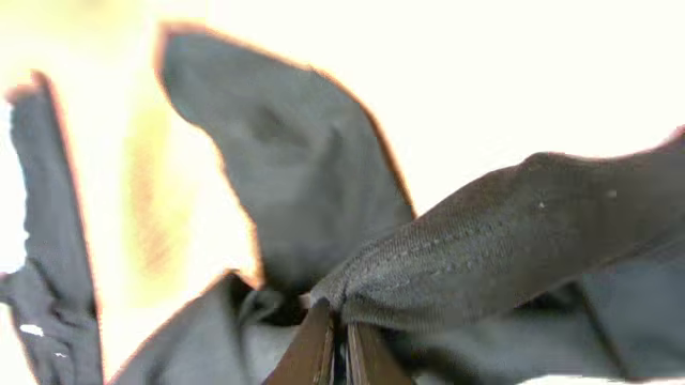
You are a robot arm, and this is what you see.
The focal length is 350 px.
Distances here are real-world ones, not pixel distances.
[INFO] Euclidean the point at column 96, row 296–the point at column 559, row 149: 582 millimeters.
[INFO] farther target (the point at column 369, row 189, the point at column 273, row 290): The point at column 273, row 290.
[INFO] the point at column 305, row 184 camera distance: 265 millimeters.
